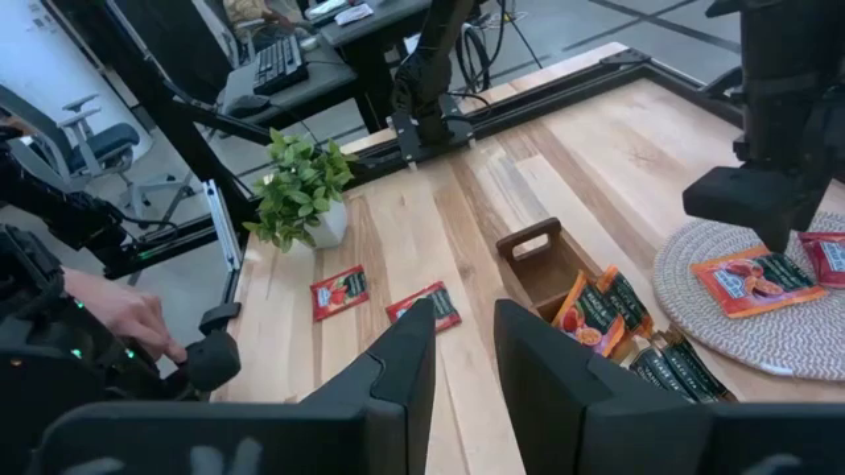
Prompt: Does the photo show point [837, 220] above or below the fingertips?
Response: above

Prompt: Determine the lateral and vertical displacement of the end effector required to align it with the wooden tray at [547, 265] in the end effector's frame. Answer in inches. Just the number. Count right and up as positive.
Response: [4.7, -5.2]

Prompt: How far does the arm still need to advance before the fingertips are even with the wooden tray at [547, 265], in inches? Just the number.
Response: 12.8

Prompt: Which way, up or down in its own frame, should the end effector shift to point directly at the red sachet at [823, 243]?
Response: down

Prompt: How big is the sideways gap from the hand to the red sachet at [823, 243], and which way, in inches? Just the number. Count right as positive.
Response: 13.4

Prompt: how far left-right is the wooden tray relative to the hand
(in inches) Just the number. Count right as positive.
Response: 4.7

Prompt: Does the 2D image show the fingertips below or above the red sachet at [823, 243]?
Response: below

